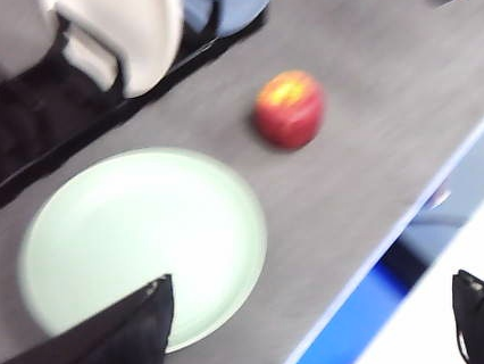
Prompt: Which way must you shift to be aligned with the green plate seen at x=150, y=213: left or right?
Response: left

Prompt: left or right of the jaws: the apple
Response: left

Prompt: How much more must the gripper move forward for its fingers to be level with the apple?
Response: 15.7 in

